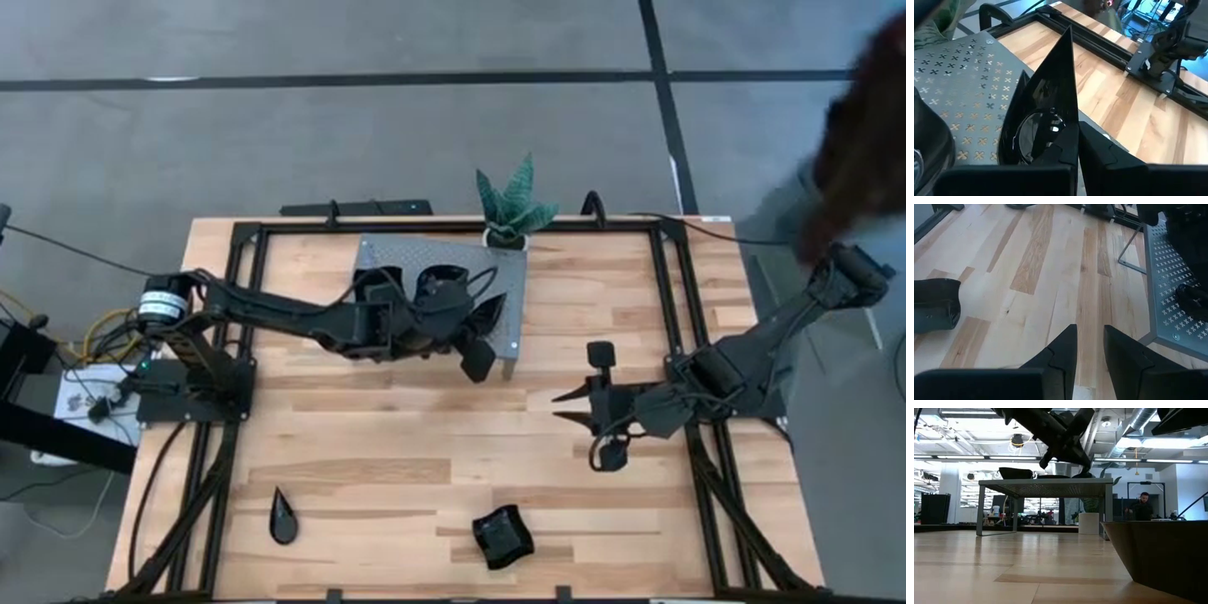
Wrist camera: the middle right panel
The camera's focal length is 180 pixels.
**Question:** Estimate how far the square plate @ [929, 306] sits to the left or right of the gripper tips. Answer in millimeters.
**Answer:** From here, 231 mm to the left.

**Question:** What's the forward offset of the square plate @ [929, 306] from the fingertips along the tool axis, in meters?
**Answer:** 0.154 m ahead.

